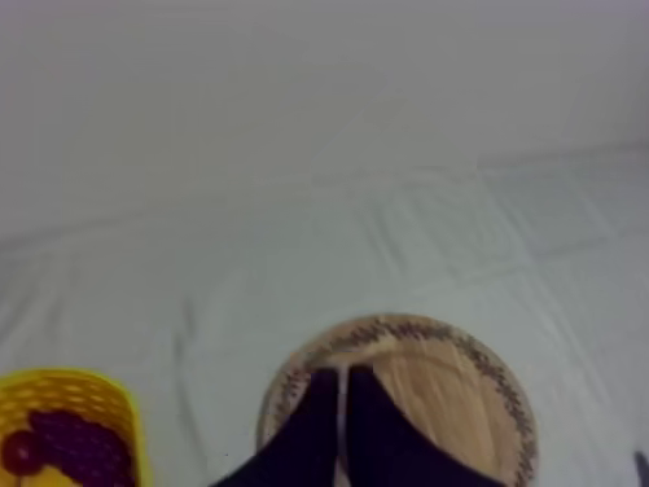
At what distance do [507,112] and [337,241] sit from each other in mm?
360

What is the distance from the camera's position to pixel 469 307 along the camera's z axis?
0.650 metres

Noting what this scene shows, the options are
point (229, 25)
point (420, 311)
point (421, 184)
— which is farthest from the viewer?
point (421, 184)

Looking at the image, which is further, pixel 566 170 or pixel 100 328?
pixel 566 170

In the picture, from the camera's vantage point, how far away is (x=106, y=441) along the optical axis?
1.473ft

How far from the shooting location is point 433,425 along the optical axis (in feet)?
1.759

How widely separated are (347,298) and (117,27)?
1.415 ft

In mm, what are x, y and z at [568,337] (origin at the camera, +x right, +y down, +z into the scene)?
(335, 129, 625)

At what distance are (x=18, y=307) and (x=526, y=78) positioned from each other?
81.8 cm

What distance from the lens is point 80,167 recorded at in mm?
579

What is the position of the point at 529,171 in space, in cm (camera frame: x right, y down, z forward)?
(36.8, -13.0, 84.4)

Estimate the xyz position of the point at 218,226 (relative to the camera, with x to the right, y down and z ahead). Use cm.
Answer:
(-15.1, -2.5, 70.3)

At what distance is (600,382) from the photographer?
585 millimetres

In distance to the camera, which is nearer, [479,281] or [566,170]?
[479,281]

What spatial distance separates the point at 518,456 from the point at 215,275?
0.445 m

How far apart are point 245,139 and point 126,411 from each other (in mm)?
374

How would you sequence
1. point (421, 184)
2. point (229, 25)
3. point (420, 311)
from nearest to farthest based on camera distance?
1. point (229, 25)
2. point (420, 311)
3. point (421, 184)

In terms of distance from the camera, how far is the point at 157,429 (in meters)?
0.498

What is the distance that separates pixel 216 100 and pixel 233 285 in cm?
23.8

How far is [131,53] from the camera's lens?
494mm

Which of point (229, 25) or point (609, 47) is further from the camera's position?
point (609, 47)

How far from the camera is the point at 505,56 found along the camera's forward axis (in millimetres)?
676

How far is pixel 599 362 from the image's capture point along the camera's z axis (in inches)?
23.82
